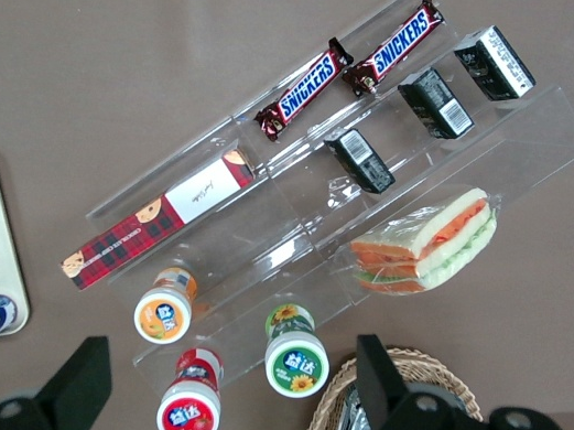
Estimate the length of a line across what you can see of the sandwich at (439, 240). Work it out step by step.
Real span ≈ 14.8 cm
Endpoints: (358, 278), (495, 216)
Span in the image = sqrt((495 - 358)^2 + (278 - 216)^2) = 150 px
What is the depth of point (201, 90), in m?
0.56
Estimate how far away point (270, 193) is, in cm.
57.4
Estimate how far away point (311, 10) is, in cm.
54.2
